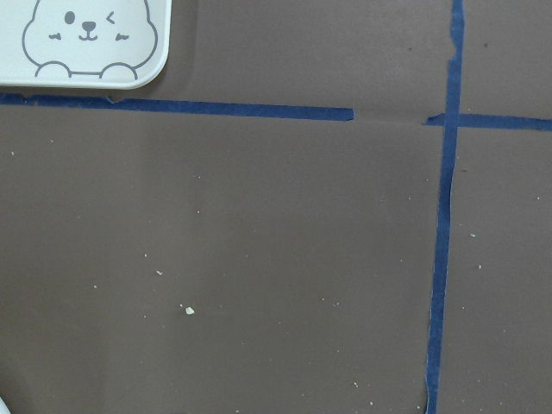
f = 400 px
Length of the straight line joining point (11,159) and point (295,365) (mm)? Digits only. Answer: 287
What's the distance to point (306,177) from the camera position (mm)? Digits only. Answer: 309
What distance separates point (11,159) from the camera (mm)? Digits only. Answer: 333
